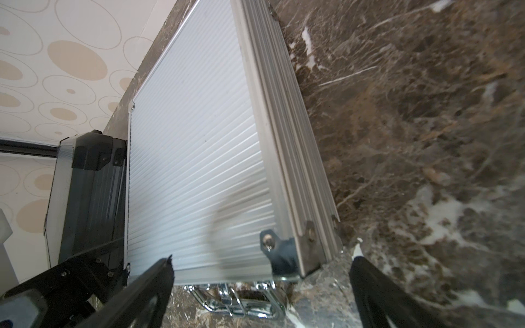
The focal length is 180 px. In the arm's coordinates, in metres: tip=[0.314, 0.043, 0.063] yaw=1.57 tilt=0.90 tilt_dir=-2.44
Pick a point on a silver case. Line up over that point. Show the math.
Silver case: at (198, 156)
Going straight down, the gripper lands at: (266, 265)
Gap right in the picture ≈ -0.062 m
Gap up in the picture ≈ 0.063 m
Picture right, in the arm's axes = (cos(yaw), sin(yaw)) = (cos(1.57), sin(1.57)) = (0.001, 1.000)
Picture up, in the arm's axes = (-sin(yaw), cos(yaw)) = (-1.000, 0.001)
Move = gap right · picture right + gap up · picture up = -0.062 · (0.001, 1.000) + 0.063 · (-1.000, 0.001) = (-0.063, -0.062) m
New position = tip + move = (0.314, 0.043) + (-0.063, -0.062) = (0.251, -0.019) m
Length of the move = √((-0.063)² + (-0.062)²) = 0.088 m
Lined up already (within 0.02 m)? 0.088 ≥ 0.02, so no
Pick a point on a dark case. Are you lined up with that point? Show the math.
Dark case: at (85, 184)
Going straight down, the gripper lands at: (266, 265)
Gap right in the picture ≈ -0.267 m
Gap up in the picture ≈ 0.048 m
Picture right, in the arm's axes = (cos(yaw), sin(yaw)) = (cos(1.57), sin(1.57)) = (0.001, 1.000)
Picture up, in the arm's axes = (-sin(yaw), cos(yaw)) = (-1.000, 0.001)
Move = gap right · picture right + gap up · picture up = -0.267 · (0.001, 1.000) + 0.048 · (-1.000, 0.001) = (-0.048, -0.267) m
New position = tip + move = (0.314, 0.043) + (-0.048, -0.267) = (0.266, -0.224) m
Length of the move = √((-0.048)² + (-0.267)²) = 0.271 m
Lined up (within 0.02 m)? 0.271 ≥ 0.02, so no
